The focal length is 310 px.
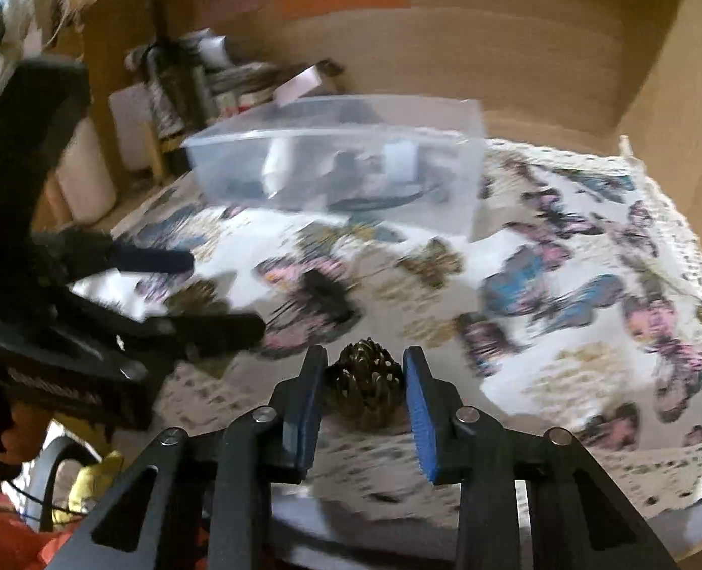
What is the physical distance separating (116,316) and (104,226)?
38.2 cm

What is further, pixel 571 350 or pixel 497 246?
pixel 497 246

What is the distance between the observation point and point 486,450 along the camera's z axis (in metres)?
0.061

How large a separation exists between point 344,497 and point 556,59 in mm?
510

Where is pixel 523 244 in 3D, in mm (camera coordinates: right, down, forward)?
(125, -29, 200)

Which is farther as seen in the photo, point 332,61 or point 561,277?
point 332,61

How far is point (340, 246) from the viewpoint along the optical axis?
0.216 m

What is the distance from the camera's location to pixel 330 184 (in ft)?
0.746

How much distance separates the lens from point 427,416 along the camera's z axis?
0.259ft

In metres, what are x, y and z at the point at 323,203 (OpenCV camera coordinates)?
(-0.022, -0.065, 0.242)

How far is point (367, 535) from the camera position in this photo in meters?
0.085

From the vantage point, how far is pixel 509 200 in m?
0.247

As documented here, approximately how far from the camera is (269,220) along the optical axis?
0.253 m

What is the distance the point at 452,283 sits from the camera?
0.182 meters

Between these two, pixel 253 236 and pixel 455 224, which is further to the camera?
pixel 253 236

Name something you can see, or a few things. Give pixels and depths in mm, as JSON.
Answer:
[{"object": "brown pine cone", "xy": [366, 385], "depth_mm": 112}]

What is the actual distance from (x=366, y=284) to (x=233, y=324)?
9.2 cm

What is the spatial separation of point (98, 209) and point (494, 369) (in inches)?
20.44
